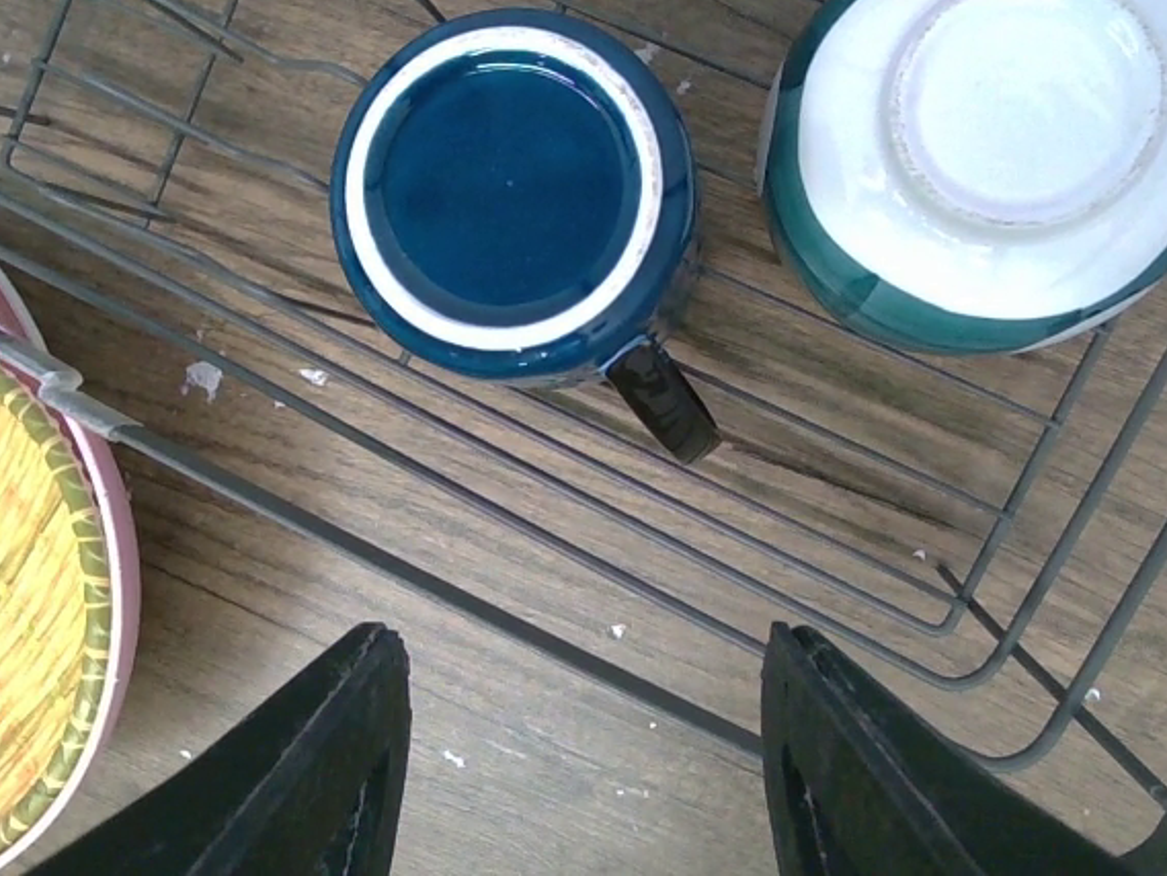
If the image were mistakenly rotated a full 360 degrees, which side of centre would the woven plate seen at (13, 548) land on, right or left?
Left
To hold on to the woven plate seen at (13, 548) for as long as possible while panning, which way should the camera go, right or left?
Left
